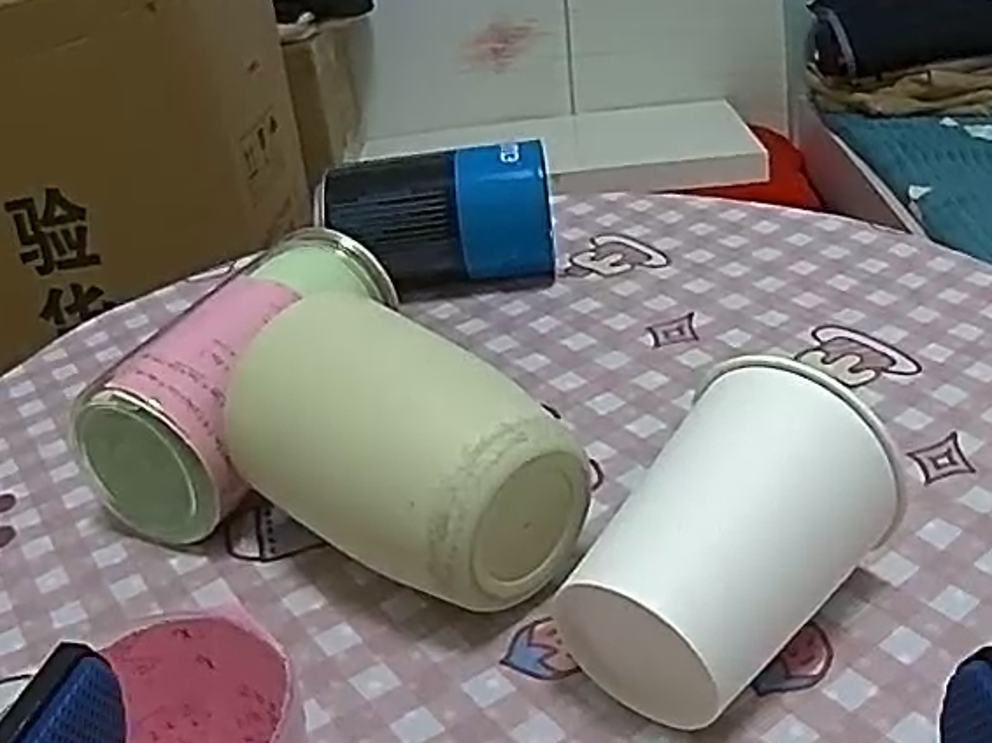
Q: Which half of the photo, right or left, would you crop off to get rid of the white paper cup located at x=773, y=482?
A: right
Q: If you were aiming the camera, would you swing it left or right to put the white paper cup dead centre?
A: right
